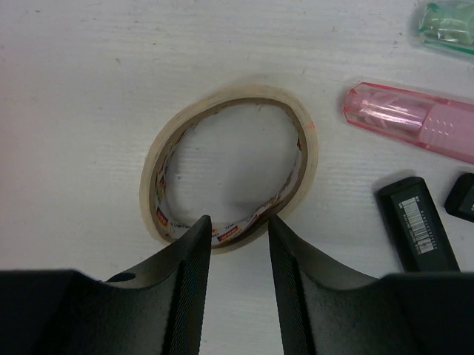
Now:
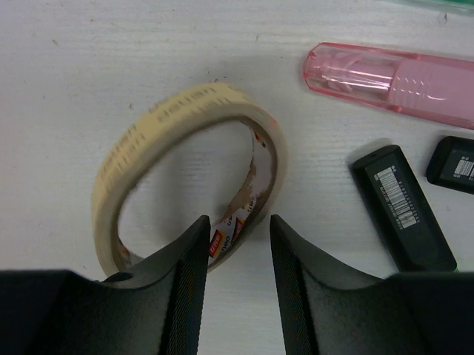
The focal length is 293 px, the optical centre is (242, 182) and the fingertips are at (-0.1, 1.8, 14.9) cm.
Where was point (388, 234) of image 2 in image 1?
[405, 256]
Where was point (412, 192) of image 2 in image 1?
[432, 221]
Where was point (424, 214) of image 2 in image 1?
[441, 242]
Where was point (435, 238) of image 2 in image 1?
[448, 263]
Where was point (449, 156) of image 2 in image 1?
[468, 191]
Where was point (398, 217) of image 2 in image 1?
[418, 242]
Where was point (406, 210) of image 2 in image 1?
[425, 237]
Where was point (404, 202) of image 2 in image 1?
[423, 229]
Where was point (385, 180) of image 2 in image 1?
[408, 208]
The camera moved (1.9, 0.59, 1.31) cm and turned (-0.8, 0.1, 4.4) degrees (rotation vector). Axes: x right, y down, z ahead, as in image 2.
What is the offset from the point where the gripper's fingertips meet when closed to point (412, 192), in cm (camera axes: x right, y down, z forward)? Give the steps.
In image 1: (432, 221)
Lens distortion: small
With the camera's turn undone = (432, 221) rotated by (0.8, -0.1, -4.4) degrees = (433, 202)
Shift in x = 433 - 412 = 21 px
Pixels from centre = 433 - 242 = 191 px
Depth = (focal length * move right - pixels from centre * move ahead) / shift = (293 * 1.9 - 191 * 1.31) / 21 = (556.7 - 250.21) / 21 = 306.49 / 21 = 14.6 cm
Right of the camera = (x - centre x) * depth / focal length = (412 - 242) * 14.6 / 293 = 8.5 cm
Down from the camera = (y - centre y) * depth / focal length = (192 - 182) * 14.6 / 293 = 0.5 cm
Offset = (right, down, depth) - fingertips = (8.5, 0.5, 14.6) - (-0.1, 1.8, 14.9) = (8.6, -1.3, -0.3) cm
If I closed now, would that point be between the fingertips? no
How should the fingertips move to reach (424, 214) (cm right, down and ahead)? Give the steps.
In image 1: (441, 242)
Lens distortion: small
With the camera's turn undone = (441, 242) rotated by (0.8, -0.1, -4.4) degrees = (444, 222)
Shift in x = 444 - 424 = 20 px
Pixels from centre = 444 - 242 = 202 px
Depth = (focal length * move right - pixels from centre * move ahead) / shift = (293 * 1.9 - 202 * 1.31) / 20 = (556.7 - 264.62) / 20 = 292.08 / 20 = 14.6 cm
Right of the camera: about 9.2 cm
Down from the camera: about 1.7 cm
Offset = (right, down, depth) - fingertips = (9.2, 1.7, 14.6) - (-0.1, 1.8, 14.9) = (9.3, -0.1, -0.3) cm
If I closed now, would that point be between the fingertips? no
